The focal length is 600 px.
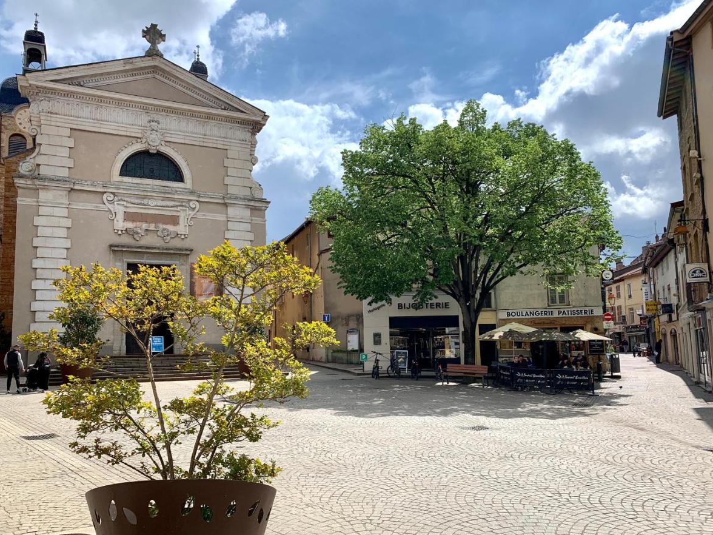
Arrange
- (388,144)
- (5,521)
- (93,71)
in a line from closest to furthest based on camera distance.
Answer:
(5,521)
(388,144)
(93,71)

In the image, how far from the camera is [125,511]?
163 inches

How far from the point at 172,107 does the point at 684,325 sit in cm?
2794

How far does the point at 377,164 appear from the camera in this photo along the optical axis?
22.3 meters

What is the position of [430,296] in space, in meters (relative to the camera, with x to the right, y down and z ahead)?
(2.81, 1.12, 22.90)

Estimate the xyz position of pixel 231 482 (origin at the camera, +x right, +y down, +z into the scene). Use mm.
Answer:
(-891, 1538, 4295)

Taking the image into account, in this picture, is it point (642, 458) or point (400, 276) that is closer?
point (642, 458)

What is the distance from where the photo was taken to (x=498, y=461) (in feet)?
29.6

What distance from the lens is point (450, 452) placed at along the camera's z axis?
9690 mm

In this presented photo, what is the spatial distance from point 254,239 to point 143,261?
5.42 metres

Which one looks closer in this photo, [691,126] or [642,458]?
[642,458]

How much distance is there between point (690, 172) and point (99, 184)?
23.5m

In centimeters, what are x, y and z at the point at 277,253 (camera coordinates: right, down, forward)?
(-72, -13, 552)

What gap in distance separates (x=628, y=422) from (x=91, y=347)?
12021mm

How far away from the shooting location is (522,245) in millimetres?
20871

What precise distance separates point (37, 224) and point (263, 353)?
2396 centimetres

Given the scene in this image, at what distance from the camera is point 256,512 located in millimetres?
4381

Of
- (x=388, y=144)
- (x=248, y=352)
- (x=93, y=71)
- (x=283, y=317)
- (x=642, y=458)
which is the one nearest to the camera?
(x=248, y=352)

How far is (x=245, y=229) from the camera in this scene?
2961cm

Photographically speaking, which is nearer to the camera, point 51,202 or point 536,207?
point 536,207

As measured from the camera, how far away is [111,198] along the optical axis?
26745 mm

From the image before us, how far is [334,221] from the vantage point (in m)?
23.6

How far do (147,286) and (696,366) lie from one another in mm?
24516
